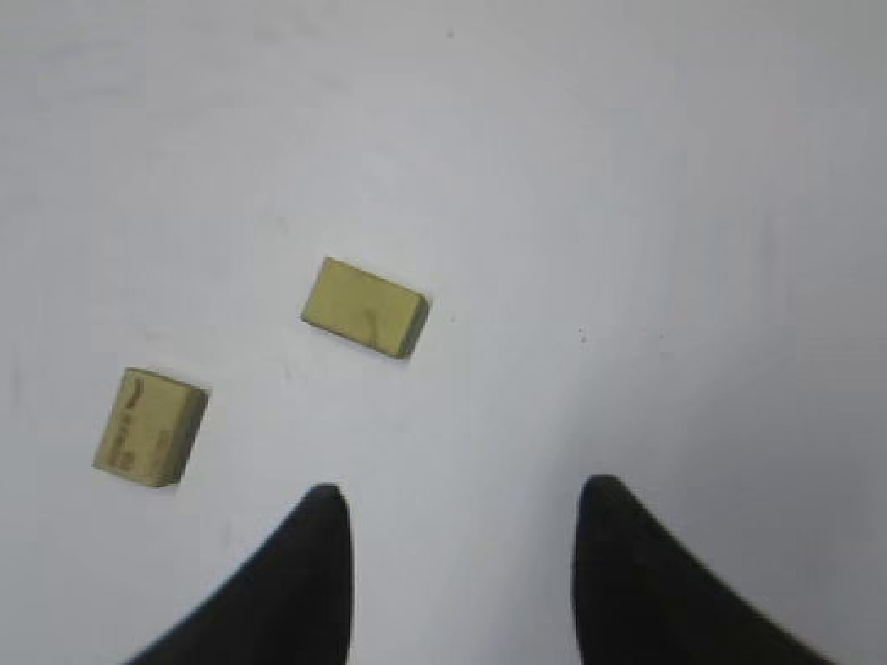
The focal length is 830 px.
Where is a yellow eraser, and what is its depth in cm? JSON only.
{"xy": [156, 413], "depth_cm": 25.2}
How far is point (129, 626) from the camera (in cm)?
25.9
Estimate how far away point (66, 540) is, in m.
0.262
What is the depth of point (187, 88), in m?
0.275
